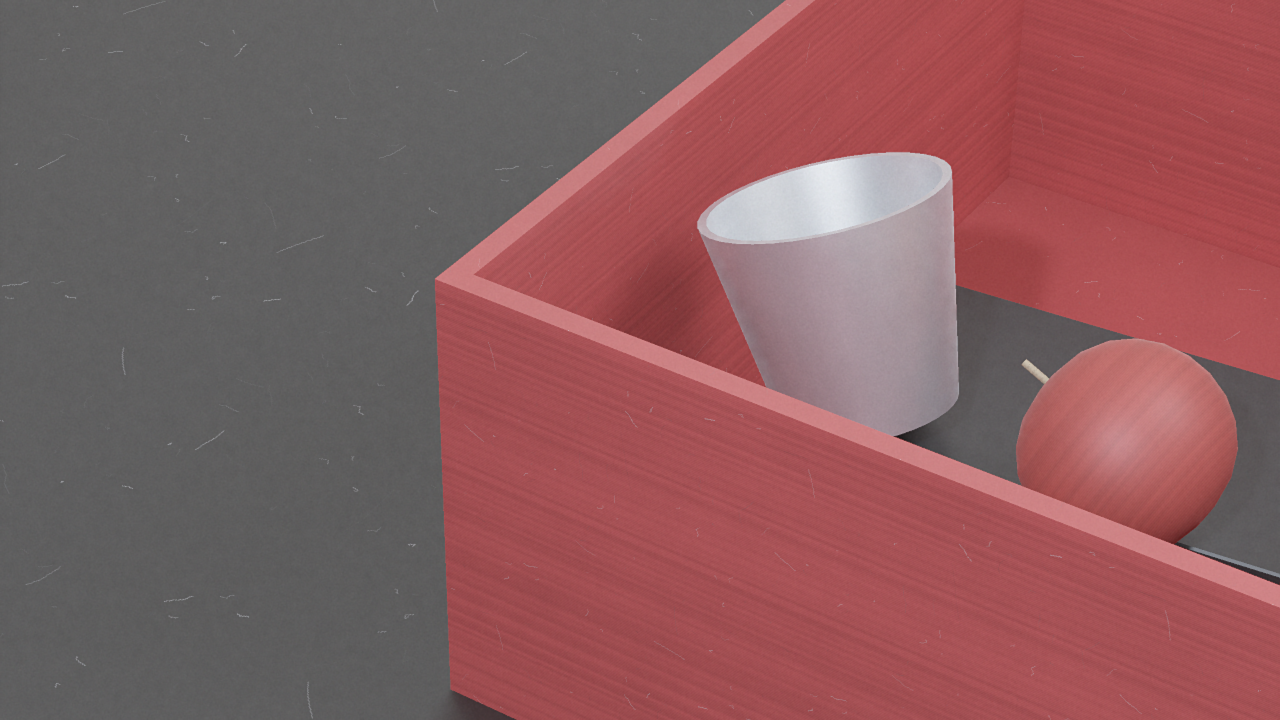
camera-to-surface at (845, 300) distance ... 100.3 cm.
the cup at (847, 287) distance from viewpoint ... 100.1 cm.
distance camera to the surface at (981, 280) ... 127.1 cm.
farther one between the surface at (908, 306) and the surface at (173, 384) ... The surface at (173, 384).
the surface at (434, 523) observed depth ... 114.6 cm.
